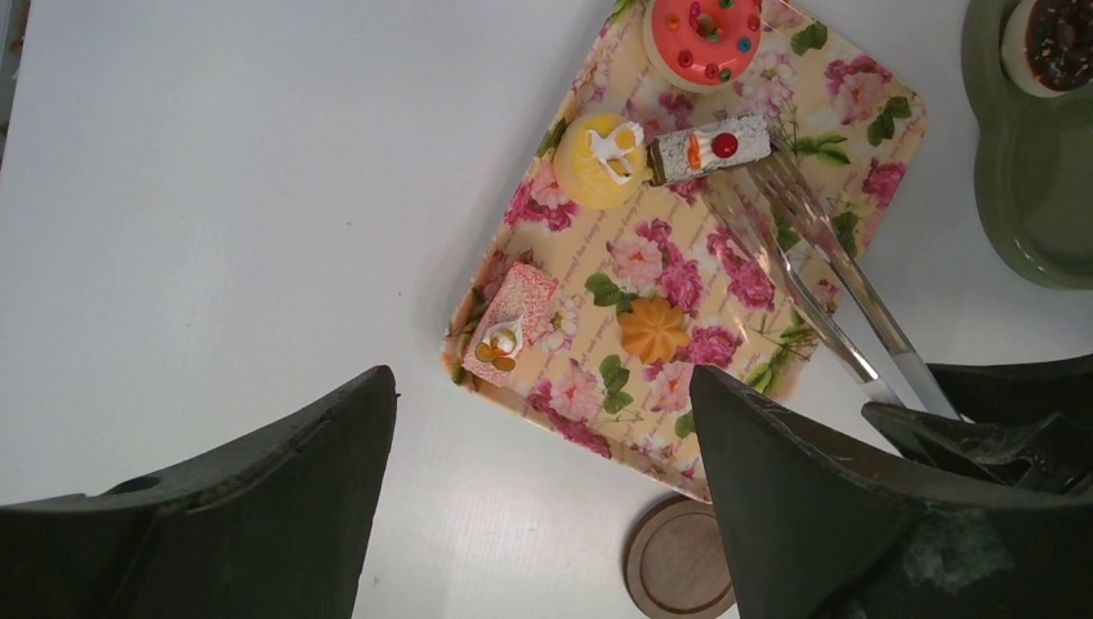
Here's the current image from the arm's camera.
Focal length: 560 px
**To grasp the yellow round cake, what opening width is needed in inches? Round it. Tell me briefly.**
Best guess: 2in.

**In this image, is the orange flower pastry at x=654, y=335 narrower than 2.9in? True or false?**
true

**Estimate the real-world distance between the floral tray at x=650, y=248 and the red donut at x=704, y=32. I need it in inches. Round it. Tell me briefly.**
approx 5in

